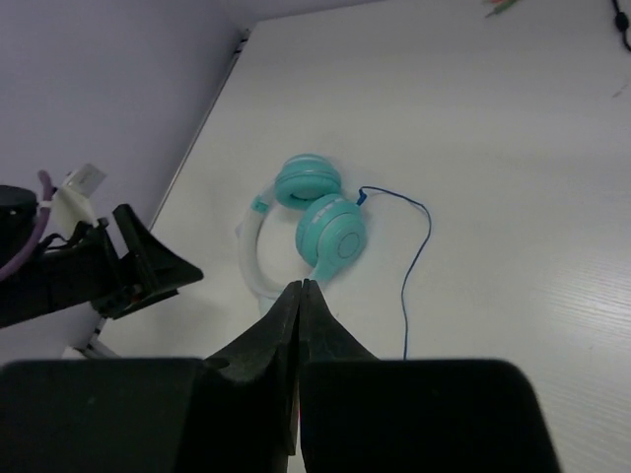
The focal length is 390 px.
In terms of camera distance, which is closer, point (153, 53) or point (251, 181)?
point (251, 181)

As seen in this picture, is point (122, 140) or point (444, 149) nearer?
point (444, 149)

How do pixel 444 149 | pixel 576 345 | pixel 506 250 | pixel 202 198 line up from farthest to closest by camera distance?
pixel 202 198
pixel 444 149
pixel 506 250
pixel 576 345

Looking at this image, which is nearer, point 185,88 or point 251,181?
point 251,181

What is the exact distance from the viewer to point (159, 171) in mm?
778

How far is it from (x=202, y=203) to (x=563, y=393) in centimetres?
56.3

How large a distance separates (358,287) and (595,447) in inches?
10.11

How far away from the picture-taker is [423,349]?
0.40 m

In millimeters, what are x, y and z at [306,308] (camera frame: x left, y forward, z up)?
(3, 111, -20)

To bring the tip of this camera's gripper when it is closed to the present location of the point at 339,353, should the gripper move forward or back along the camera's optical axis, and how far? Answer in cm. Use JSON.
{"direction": "back", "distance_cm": 7.0}

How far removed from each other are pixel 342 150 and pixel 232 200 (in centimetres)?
20.0

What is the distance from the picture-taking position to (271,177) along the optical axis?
60.6 cm

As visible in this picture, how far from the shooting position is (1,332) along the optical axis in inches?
24.26

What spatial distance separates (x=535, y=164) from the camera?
0.41m

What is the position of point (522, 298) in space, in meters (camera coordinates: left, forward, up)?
(-0.197, 0.372, -0.057)

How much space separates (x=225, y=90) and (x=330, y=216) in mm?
472

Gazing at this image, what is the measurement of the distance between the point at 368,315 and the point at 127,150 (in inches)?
21.95

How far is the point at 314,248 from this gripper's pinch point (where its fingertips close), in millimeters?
288

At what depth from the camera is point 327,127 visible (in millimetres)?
587

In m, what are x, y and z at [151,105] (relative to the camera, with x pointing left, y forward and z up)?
(0.318, 0.742, 0.256)

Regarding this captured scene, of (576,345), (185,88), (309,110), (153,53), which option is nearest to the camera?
(576,345)

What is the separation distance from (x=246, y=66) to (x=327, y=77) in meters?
0.22

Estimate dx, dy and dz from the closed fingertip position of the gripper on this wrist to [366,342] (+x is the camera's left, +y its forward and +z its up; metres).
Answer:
(-0.059, 0.283, -0.095)

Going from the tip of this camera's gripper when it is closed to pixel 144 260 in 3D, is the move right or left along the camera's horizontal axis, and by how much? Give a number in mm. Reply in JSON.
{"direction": "left", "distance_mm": 169}

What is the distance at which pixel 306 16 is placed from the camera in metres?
0.73

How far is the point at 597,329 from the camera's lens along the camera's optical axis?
334mm

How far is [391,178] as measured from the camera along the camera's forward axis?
0.50 m
